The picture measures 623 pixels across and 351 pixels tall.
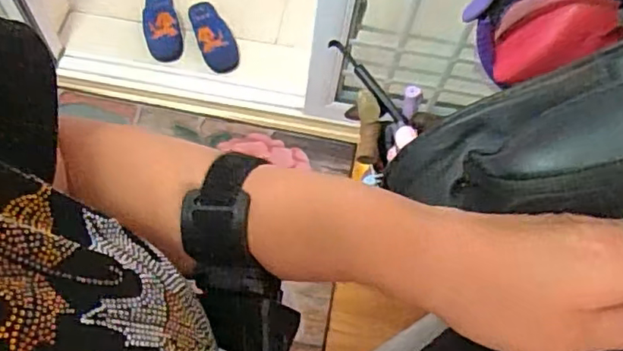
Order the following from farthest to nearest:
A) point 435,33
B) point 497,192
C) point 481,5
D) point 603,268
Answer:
point 435,33, point 481,5, point 497,192, point 603,268

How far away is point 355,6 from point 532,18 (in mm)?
521

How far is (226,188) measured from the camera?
0.285 m

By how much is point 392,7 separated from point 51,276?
131.3 centimetres

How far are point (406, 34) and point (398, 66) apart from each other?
0.268ft

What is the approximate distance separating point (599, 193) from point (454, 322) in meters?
0.086

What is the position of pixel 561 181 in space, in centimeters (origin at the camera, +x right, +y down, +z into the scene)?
(10.9, 0.2, 26.7)

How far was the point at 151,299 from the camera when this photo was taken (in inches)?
9.16

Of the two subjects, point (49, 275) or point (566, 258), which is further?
point (566, 258)

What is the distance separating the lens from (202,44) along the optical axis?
158.4 centimetres

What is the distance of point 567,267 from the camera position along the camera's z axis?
249mm

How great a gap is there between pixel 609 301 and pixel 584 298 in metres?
0.014

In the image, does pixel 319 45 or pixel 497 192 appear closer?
pixel 497 192

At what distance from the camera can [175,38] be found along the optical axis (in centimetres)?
160.9

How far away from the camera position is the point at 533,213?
280mm

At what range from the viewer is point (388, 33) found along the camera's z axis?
1339 millimetres

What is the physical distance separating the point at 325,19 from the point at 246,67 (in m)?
0.340

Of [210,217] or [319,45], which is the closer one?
[210,217]

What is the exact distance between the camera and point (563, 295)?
24.5cm

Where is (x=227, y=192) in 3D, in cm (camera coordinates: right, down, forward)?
(-4.1, 0.8, 28.4)

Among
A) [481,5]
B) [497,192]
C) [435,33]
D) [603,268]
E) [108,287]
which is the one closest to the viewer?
[108,287]

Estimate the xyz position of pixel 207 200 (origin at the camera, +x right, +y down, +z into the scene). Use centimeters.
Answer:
(-5.1, 1.2, 28.3)

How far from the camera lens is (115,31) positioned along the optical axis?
1.654 m
